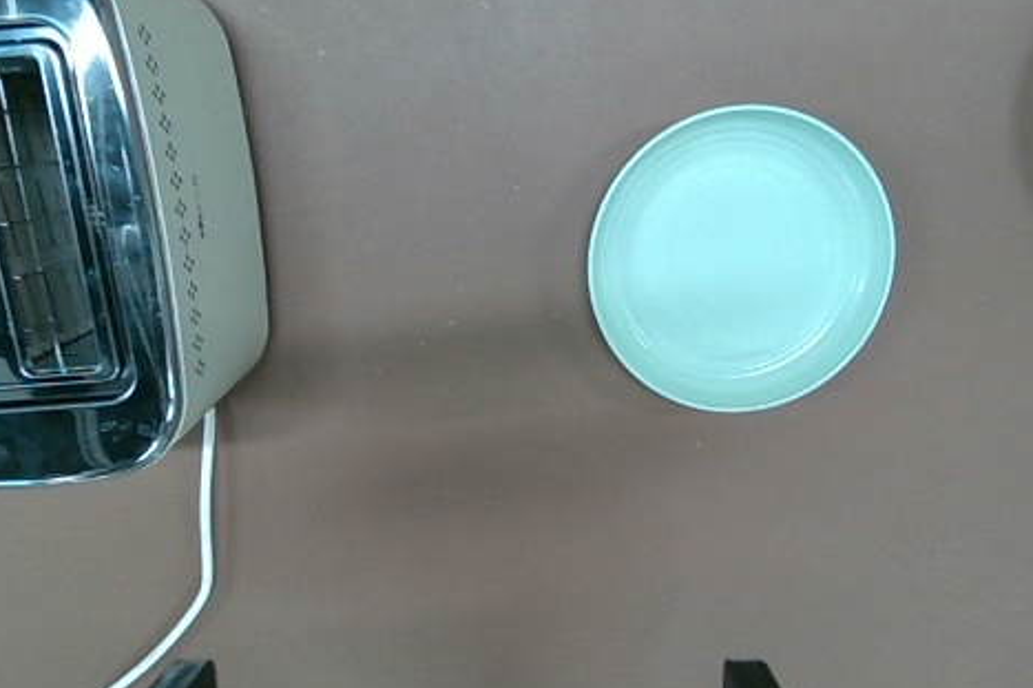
Is the plate near (744, 228) farther from or closer to the camera than the toaster near (69, 78)? State which.
Answer: farther
Estimate the width of the plate near (744, 228): is it above 50 cm? Return a boolean.
Answer: False
For moving the plate near (744, 228) to the toaster near (69, 78), state the direction in the image: up or down.
Answer: up
